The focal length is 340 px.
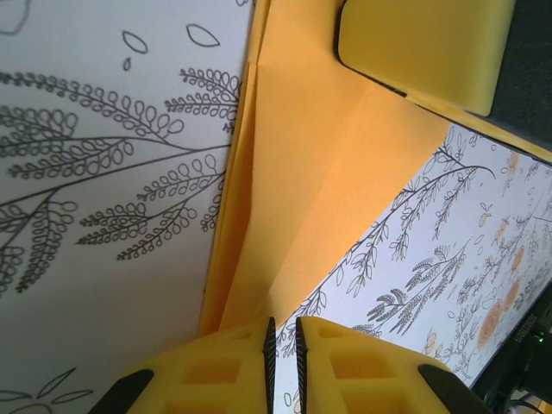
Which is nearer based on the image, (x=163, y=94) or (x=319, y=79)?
(x=163, y=94)

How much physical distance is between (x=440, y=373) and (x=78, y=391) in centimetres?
7.1

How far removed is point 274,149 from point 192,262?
0.109 feet

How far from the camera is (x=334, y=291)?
0.115m

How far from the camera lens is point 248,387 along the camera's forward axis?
58 millimetres

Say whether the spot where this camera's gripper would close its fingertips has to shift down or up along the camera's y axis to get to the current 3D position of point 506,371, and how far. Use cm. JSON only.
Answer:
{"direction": "down", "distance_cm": 11.8}

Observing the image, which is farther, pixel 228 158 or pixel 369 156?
pixel 369 156

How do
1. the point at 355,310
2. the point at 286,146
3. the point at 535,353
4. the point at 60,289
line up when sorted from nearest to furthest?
the point at 60,289, the point at 286,146, the point at 355,310, the point at 535,353

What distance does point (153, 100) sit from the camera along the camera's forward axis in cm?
6.3

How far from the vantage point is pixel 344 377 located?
7.0 cm

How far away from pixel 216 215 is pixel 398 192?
0.075 m

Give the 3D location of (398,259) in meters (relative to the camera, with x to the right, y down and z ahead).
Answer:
(0.049, 0.021, 0.138)

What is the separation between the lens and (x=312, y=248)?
0.102 meters

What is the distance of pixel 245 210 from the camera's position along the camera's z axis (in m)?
0.082

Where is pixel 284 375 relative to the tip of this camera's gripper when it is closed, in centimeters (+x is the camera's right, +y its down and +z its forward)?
(0.0, 2.1, 1.7)

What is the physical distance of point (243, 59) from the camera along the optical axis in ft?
0.236

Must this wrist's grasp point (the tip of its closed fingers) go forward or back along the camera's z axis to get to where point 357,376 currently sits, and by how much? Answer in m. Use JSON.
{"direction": "back", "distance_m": 0.023}

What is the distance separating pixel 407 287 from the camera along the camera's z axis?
0.151 m

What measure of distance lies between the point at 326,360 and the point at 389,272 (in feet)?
0.262

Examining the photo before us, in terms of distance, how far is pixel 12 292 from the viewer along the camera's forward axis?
57 millimetres

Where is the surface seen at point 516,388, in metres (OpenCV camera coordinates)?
(0.229, 0.175, 0.322)

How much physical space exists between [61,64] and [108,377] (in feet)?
0.204

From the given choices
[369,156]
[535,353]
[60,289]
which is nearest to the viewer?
[60,289]

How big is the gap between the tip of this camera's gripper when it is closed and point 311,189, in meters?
0.040

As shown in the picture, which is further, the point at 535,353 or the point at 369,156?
the point at 535,353

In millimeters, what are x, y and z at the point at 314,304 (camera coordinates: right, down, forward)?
(12, 32, 111)
